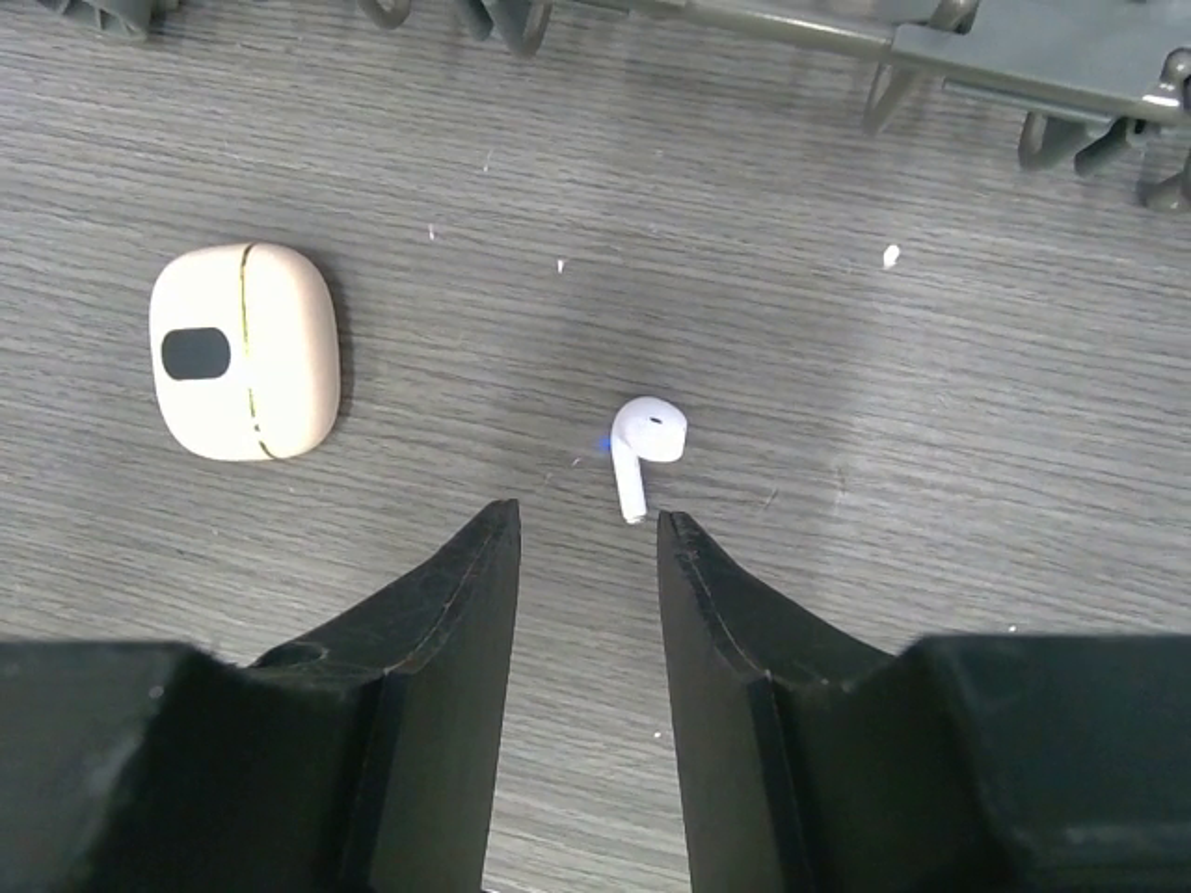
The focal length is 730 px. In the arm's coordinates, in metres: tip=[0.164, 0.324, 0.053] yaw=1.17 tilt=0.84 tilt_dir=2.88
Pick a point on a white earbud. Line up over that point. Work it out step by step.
White earbud: at (646, 426)
Going straight down, the gripper lands at: (610, 508)
Gap right in the image ~ 0.010 m
Gap up in the image ~ 0.020 m
Image right, in the arm's axes = (cos(yaw), sin(yaw)) = (cos(1.17), sin(1.17)) = (0.390, 0.921)
Image up, in the arm's axes = (-sin(yaw), cos(yaw)) = (-0.921, 0.390)
Move = gap right * image right + gap up * image up = 0.010 * (0.390, 0.921) + 0.020 * (-0.921, 0.390) = (-0.015, 0.017) m
New position = tip + move = (0.164, 0.324) + (-0.015, 0.017) = (0.149, 0.341) m
Distance to move = sqrt((-0.015)**2 + 0.017**2) = 0.023 m
Lined up already (within 0.02 m)? 0.023 >= 0.02, so no
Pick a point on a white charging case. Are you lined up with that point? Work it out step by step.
White charging case: at (242, 315)
Going straight down, the gripper lands at: (610, 508)
Gap right in the image ~ -0.084 m
Gap up in the image ~ 0.046 m
Image right, in the arm's axes = (cos(yaw), sin(yaw)) = (cos(1.17), sin(1.17)) = (0.390, 0.921)
Image up, in the arm's axes = (-sin(yaw), cos(yaw)) = (-0.921, 0.390)
Move = gap right * image right + gap up * image up = -0.084 * (0.390, 0.921) + 0.046 * (-0.921, 0.390) = (-0.075, -0.059) m
New position = tip + move = (0.164, 0.324) + (-0.075, -0.059) = (0.089, 0.265) m
Distance to move = sqrt((-0.075)**2 + (-0.059)**2) = 0.095 m
Lined up (within 0.02 m)? 0.095 >= 0.02, so no
